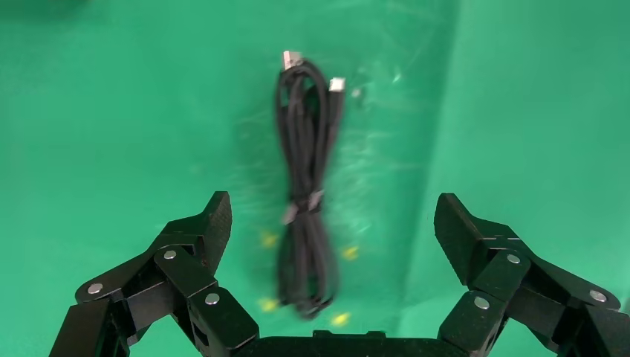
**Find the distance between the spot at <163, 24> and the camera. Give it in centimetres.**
It's roughly 23 centimetres from the lens.

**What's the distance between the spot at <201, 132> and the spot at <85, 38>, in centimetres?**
Around 11 centimetres, point to point.

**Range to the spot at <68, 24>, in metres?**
It's roughly 0.24 metres from the lens.

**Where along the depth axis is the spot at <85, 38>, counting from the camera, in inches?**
Depth: 9 inches.

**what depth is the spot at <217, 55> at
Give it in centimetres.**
The depth is 23 centimetres.

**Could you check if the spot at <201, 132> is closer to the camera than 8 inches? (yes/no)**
no

